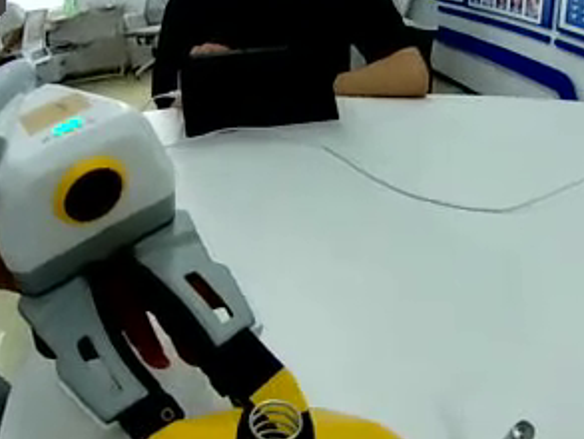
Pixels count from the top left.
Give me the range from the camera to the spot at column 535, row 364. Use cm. approx. 23.9 centimeters
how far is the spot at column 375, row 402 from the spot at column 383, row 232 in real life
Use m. approx. 0.176 meters
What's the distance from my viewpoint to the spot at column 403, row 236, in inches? approx. 14.3 inches
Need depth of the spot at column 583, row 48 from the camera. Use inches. approx. 79.3 inches
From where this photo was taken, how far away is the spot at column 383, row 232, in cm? approx. 37.1 centimeters
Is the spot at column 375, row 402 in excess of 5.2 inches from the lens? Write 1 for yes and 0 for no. 1
